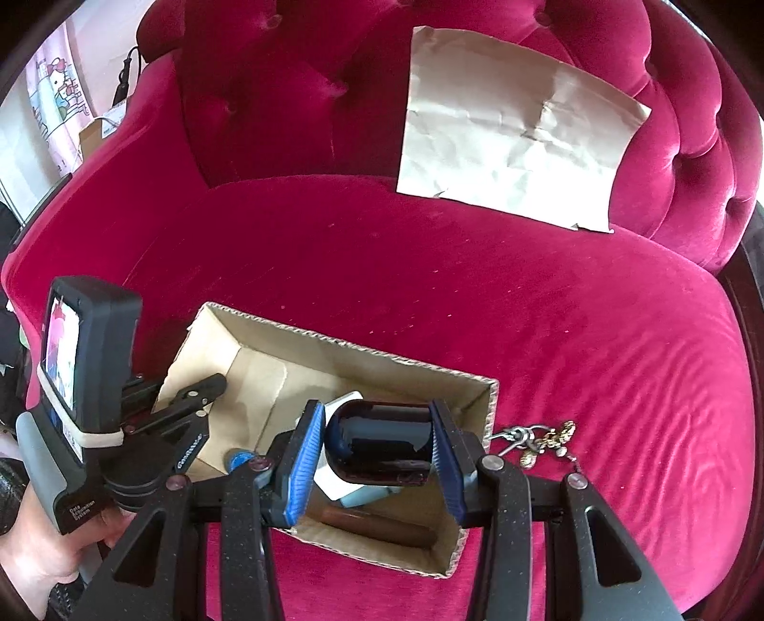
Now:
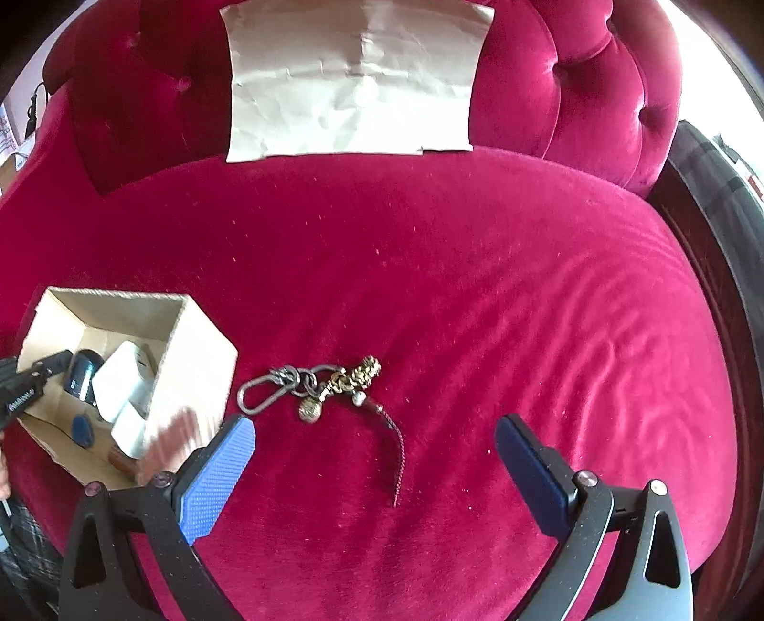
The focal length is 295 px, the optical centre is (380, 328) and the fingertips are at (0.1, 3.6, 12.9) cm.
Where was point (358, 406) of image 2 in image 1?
[559, 457]
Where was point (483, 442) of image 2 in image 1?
[620, 481]
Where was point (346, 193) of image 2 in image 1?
[532, 265]
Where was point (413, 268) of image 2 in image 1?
[589, 351]
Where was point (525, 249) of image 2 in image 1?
[650, 339]
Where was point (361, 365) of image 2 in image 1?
[565, 428]
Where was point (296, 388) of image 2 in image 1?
[522, 443]
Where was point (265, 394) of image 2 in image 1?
[501, 448]
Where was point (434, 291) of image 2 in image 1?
[602, 372]
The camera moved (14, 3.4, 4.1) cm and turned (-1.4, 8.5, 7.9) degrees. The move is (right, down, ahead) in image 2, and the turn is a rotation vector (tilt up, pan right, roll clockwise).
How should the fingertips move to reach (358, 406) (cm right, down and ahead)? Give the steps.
In image 1: (559, 457)
Lens distortion: too large to triangulate
Depth by eye ~ 17.0 cm
Right of the camera ~ -1.3 cm
Down from the camera ~ 4.7 cm
From the fingertips = (right, down, depth) - fingertips = (-1.3, 4.7, 17.0) - (0.1, 3.6, 12.9) = (-1.4, 1.1, 4.1) cm
Between the fingers? no
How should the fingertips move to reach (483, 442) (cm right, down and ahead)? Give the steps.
In image 1: (620, 481)
Lens distortion: too large to triangulate
Depth by eye ~ 16.1 cm
Right of the camera ~ 6.3 cm
Down from the camera ~ 6.9 cm
From the fingertips = (right, down, depth) - fingertips = (6.3, 6.9, 16.1) - (0.1, 3.6, 12.9) = (6.2, 3.3, 3.2) cm
Between the fingers? no
